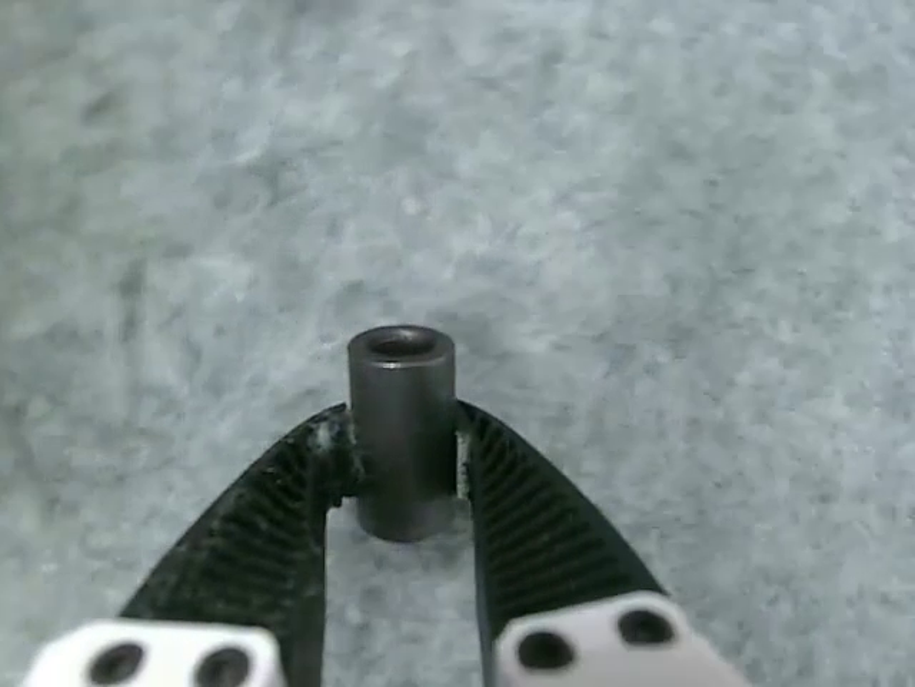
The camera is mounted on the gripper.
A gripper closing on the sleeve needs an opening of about 18 mm.
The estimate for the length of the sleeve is 39 mm.
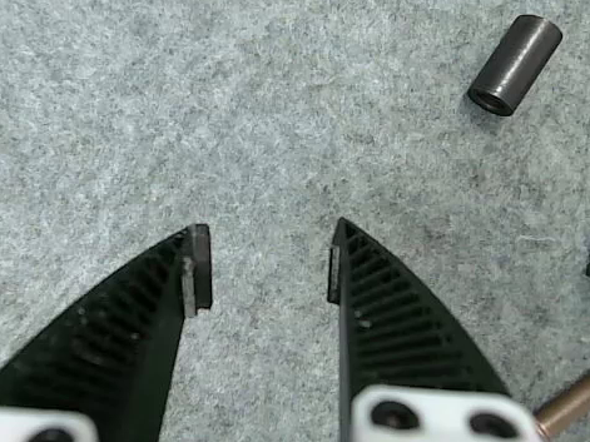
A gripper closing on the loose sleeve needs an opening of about 16 mm.
